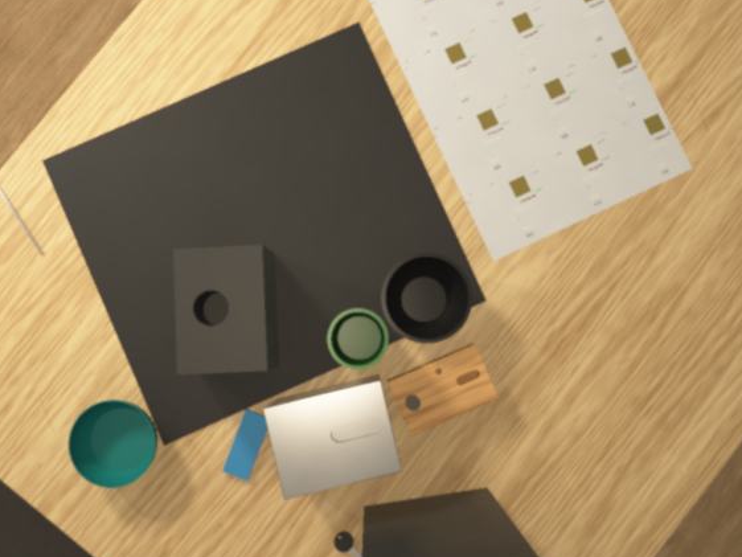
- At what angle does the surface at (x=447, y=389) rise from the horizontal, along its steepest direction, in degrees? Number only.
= 0
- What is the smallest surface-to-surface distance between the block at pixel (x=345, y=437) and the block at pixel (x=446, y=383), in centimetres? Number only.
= 0.6
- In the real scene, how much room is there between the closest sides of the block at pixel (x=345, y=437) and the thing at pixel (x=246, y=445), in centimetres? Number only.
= 0.9
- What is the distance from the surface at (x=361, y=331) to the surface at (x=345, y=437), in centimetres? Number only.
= 11.0
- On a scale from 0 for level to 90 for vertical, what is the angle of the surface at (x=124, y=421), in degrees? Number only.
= 0
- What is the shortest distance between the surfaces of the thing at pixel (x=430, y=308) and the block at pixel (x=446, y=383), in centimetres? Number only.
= 1.8
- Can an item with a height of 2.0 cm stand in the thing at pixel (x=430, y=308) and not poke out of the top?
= yes
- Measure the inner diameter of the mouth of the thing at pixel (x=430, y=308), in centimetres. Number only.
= 7.3
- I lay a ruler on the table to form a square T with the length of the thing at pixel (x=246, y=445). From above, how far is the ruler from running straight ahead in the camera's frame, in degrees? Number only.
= 70
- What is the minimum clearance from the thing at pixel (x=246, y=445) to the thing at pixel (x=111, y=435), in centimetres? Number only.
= 6.2
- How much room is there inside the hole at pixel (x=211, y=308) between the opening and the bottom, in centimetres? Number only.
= 3.3
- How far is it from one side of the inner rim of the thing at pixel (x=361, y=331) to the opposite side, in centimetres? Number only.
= 4.5
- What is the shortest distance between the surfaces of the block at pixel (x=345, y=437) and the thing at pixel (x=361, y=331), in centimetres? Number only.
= 1.2
